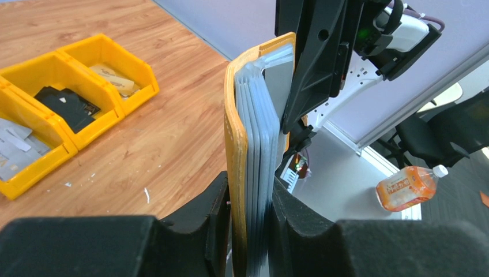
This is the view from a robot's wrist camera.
I need to line up with the yellow cover @ (234, 133). How far sideways? Roughly is fine.
Left 3mm.
